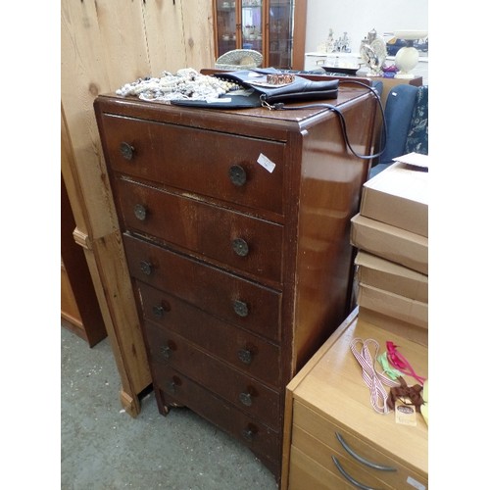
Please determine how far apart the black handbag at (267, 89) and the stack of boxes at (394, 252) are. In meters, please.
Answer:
Approximately 0.51 metres
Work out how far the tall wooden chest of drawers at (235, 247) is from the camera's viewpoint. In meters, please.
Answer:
Approximately 1.26 metres
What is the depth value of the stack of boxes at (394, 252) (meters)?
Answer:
Approximately 1.35 metres
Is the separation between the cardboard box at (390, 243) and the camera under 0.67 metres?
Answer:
No
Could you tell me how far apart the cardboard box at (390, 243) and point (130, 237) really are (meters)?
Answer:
Approximately 0.70 metres
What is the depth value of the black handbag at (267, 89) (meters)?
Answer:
Approximately 1.20 metres
